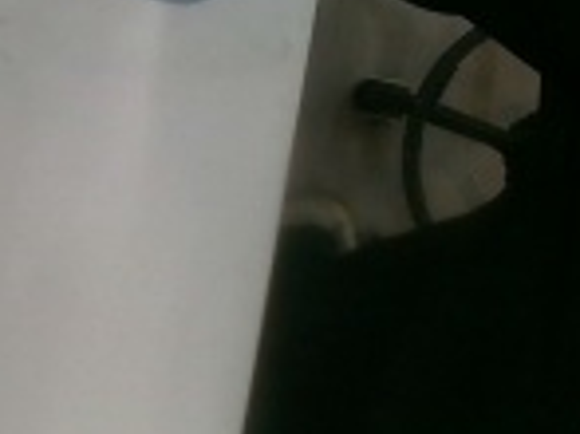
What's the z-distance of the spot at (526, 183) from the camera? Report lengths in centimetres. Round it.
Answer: about 62 cm
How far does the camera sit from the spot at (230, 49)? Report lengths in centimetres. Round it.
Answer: about 39 cm
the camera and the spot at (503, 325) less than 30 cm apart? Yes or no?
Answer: no
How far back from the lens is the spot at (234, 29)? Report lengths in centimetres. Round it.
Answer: about 39 cm
